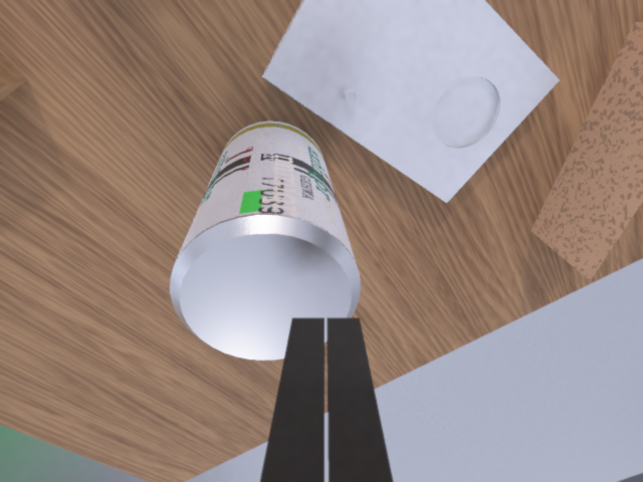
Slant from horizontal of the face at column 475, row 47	0°
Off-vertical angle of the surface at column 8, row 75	0°
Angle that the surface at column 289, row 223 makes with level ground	46°
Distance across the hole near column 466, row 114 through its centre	0.039 metres
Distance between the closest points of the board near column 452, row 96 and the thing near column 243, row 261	0.014 metres
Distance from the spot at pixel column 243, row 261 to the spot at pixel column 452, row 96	0.154 metres
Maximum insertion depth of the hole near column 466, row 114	0.003 metres
